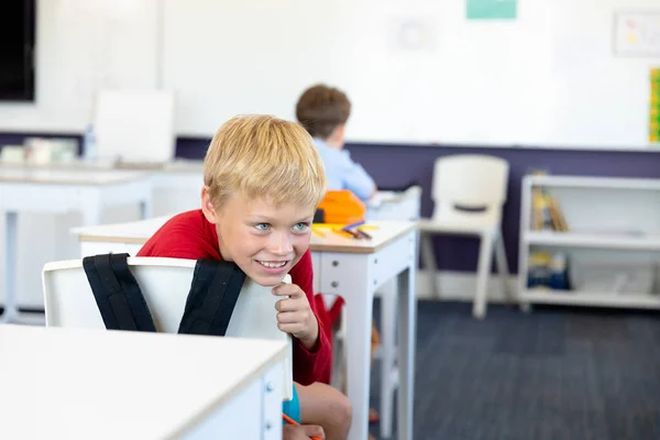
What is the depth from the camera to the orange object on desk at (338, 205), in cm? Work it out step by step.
Edge pixels: (317, 207), (365, 207)
Actual size parallel to the image plane ≈ 13.2 cm
Apparent size = 365 − 317 = 48 px
Focal length ≈ 1040 px
Distance from the camera = focal length × actual size / apparent size = 1040 × 13.2 / 48 = 286.0 cm
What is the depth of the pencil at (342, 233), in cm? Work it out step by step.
Edge pixels: (332, 230), (353, 236)
Actual size parallel to the image plane ≈ 5.7 cm
Apparent size = √((353 − 332)² + (236 − 230)²) = 22 px
Distance from the camera = focal length × actual size / apparent size = 1040 × 5.7 / 22 = 269.5 cm
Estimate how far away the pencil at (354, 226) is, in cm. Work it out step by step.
Edge pixels: (342, 230), (364, 220)
Actual size parallel to the image plane ≈ 6.3 cm
Apparent size = √((364 − 342)² + (230 − 220)²) = 24 px
Distance from the camera = focal length × actual size / apparent size = 1040 × 6.3 / 24 = 273.0 cm
